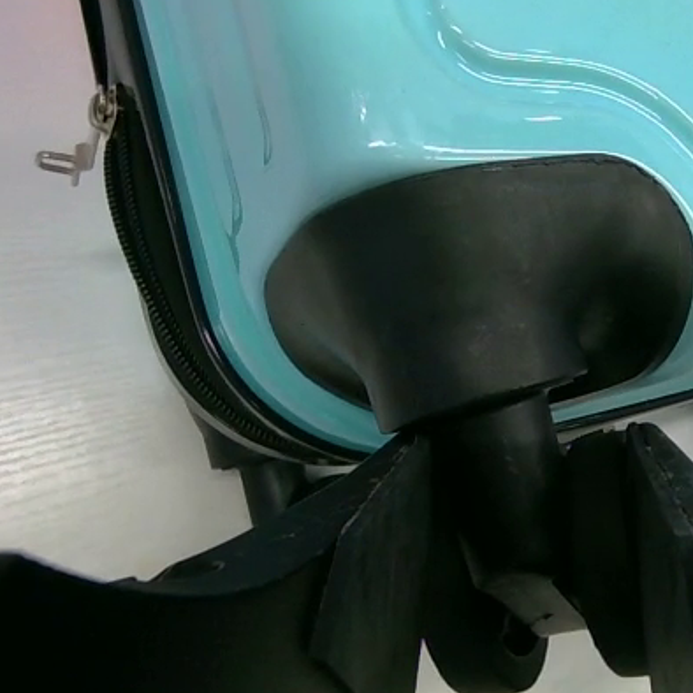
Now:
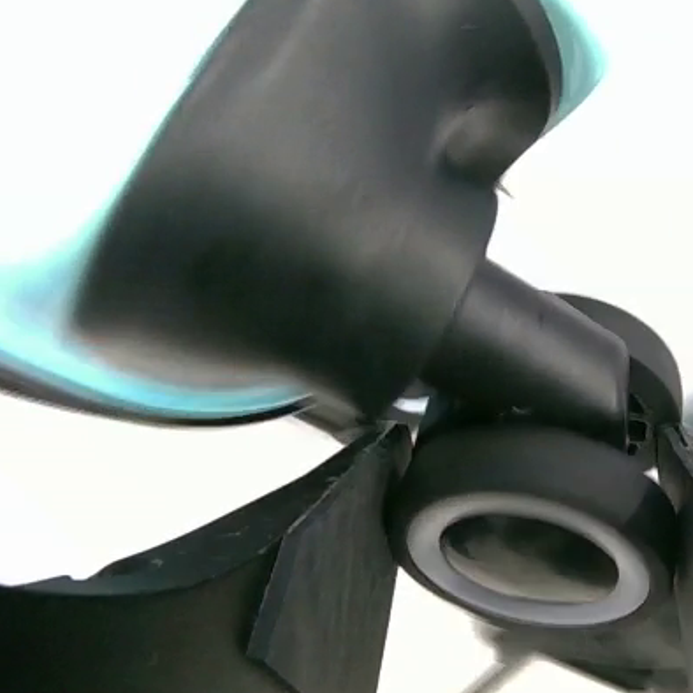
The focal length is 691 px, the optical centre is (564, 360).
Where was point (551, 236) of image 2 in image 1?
hidden
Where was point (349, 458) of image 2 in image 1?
on the gripper
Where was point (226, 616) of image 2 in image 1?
on the gripper
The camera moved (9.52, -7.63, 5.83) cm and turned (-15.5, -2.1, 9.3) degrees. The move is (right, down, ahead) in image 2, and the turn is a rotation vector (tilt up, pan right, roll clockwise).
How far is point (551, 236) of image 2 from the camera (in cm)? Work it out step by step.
Match in image 1: hidden, so can't triangulate
Depth by eye ~ 38.3 cm
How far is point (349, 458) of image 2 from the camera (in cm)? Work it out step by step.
Match in image 1: it moves with the camera, so can't triangulate
Depth by eye ~ 11.7 cm
